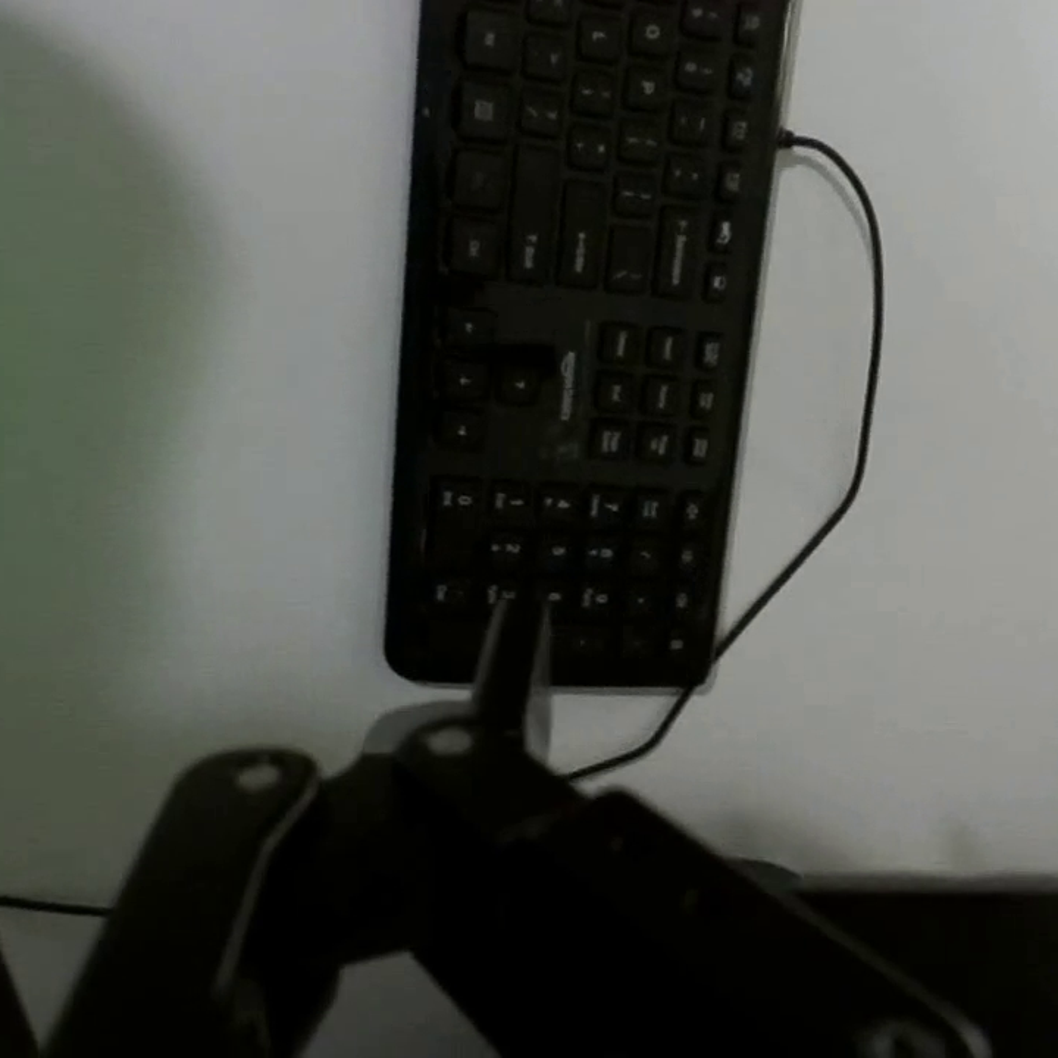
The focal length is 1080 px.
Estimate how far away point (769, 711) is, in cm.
50.0
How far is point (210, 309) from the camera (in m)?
0.384
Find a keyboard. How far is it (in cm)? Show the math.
Location: (592, 100)
Edge pixels: (403, 327), (749, 351)
Size in the image = sqrt((749 - 403)^2 + (351 - 327)^2) = 347 px
True size: about 13.5 cm
Distance from the camera = focal length * true size / size in the image = 1080 * 13.5 / 347 = 42.0 cm
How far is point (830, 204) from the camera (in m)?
0.445
